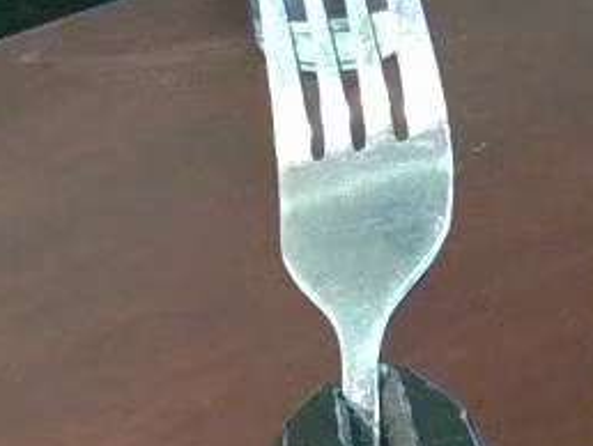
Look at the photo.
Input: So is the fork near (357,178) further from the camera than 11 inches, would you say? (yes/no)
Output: no
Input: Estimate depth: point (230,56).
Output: About 43.3 centimetres from the camera.
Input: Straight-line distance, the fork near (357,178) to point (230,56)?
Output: It's about 30.8 centimetres.
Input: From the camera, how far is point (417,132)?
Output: 13.8 centimetres from the camera.
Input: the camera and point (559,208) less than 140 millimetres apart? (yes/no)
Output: no
